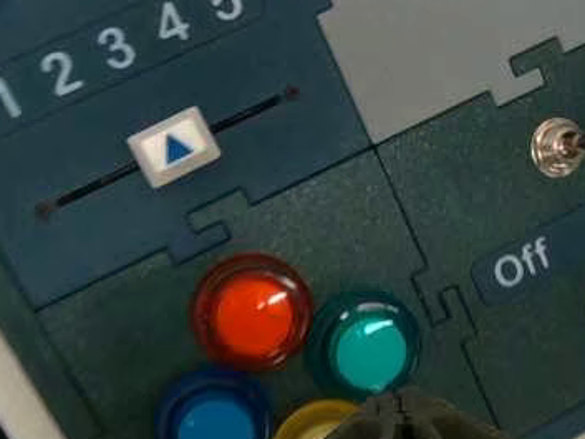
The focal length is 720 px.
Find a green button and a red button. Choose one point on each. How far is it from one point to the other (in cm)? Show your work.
Green button: pixel (370, 342), depth: about 19.5 cm
Red button: pixel (252, 292), depth: about 18.7 cm
Gap across the image: about 3.3 cm
Depth gap = 19.5 - 18.7 = 0.8 cm
Distance = sqrt(gap across the image^2 + depth gap^2) = sqrt(3.3^2 + 0.8^2) = 3.4 cm
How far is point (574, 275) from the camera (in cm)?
21.5
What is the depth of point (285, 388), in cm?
20.2
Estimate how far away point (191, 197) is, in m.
0.19
